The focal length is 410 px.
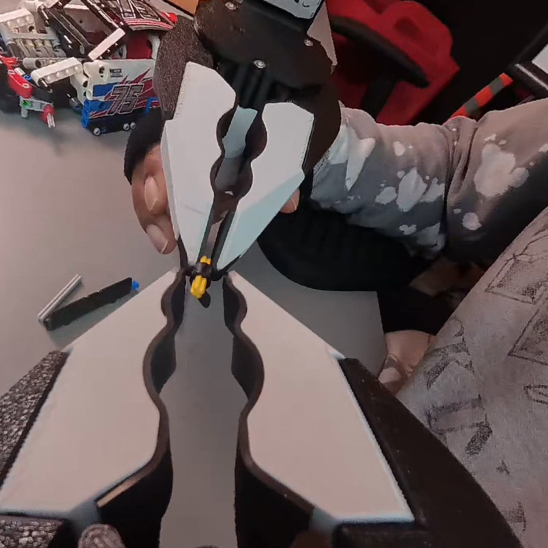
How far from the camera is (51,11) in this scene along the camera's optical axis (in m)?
0.322

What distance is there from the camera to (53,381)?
0.079 meters

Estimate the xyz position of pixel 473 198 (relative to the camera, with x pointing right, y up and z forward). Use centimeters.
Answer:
(15.9, 5.8, 38.3)

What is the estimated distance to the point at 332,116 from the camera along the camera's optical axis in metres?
0.215

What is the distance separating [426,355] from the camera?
294mm

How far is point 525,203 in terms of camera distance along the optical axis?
0.364 metres

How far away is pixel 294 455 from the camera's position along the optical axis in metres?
0.071

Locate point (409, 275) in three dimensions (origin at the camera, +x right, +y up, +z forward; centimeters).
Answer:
(12.3, -0.6, 41.9)

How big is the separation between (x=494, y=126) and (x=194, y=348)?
12.32 inches

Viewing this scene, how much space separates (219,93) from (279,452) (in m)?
0.163

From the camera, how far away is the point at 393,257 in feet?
1.360

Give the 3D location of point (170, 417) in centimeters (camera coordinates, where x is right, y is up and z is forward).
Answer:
(-5.8, -8.0, 21.2)

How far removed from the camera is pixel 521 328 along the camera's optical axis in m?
0.250

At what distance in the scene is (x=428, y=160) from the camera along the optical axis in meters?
0.391
